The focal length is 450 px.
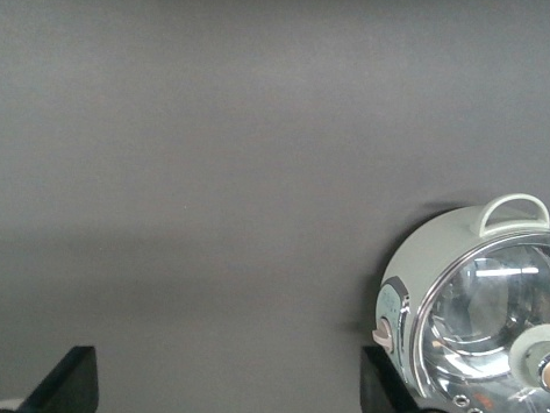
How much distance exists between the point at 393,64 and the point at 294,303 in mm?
327

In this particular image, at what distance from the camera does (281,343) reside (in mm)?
615

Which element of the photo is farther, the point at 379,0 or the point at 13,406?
the point at 13,406

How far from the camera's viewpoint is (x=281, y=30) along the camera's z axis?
0.535 meters

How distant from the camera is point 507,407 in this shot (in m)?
0.509

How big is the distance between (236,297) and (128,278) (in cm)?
14.5

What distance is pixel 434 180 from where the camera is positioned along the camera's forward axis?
0.583m

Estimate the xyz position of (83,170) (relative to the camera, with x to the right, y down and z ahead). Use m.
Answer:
(-0.241, -0.045, 0.551)

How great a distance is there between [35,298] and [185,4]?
42.4 cm

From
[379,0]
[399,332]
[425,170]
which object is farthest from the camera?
[425,170]

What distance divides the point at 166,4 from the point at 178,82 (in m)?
0.090

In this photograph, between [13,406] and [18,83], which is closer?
[18,83]

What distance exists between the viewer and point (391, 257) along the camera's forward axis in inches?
23.63

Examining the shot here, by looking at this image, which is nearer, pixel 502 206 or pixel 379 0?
pixel 379 0

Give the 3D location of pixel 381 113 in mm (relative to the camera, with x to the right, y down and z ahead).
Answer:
(131, -115, 562)

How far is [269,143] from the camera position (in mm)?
560

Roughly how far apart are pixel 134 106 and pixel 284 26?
0.673ft

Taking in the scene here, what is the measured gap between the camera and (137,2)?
518 mm

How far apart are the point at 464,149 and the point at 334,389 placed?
0.366 m

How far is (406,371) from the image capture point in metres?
0.510

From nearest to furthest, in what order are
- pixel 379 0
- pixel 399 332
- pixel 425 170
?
pixel 399 332 → pixel 379 0 → pixel 425 170

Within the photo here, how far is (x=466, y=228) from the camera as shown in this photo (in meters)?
0.511

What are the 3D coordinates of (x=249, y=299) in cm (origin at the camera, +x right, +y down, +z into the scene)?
(-3.5, 12.4, 60.0)
